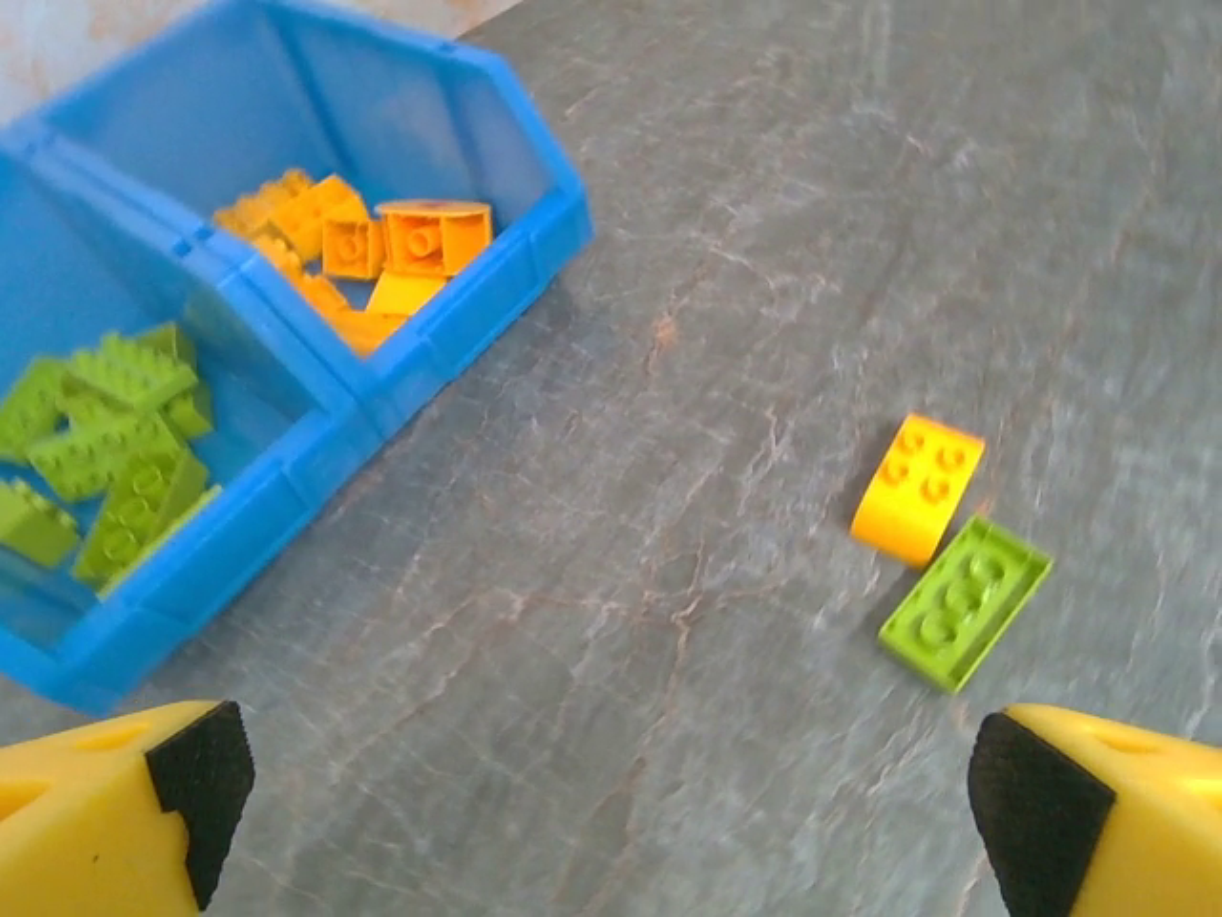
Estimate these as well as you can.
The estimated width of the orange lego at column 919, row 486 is 32 mm.
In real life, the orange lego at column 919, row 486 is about 56 mm long.
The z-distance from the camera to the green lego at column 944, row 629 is 271 mm.
